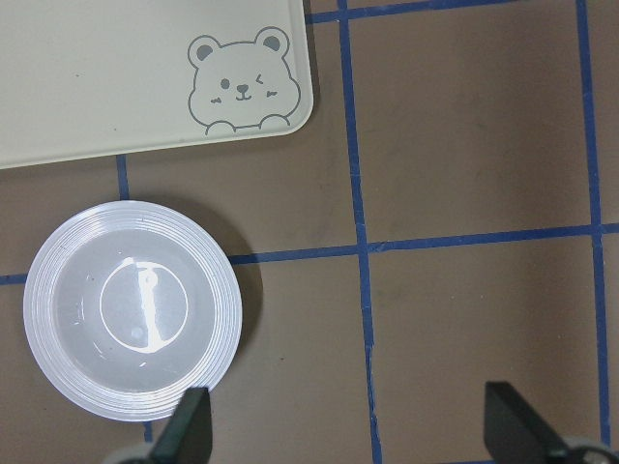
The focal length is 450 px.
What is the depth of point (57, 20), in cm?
46.7
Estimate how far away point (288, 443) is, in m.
0.49
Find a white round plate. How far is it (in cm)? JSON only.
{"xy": [132, 297], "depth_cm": 48.0}
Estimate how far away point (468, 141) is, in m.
0.46
